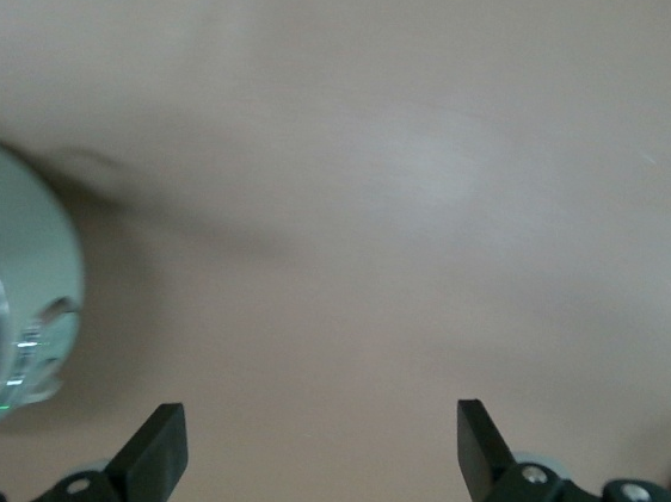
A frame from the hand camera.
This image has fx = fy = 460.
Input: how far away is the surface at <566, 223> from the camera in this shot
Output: 471mm.
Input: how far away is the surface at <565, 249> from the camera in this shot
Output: 478mm.
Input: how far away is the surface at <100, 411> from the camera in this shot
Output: 465mm.
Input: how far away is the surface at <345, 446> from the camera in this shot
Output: 502mm.
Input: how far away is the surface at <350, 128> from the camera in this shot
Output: 427mm.
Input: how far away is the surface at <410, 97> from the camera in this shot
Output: 426mm.
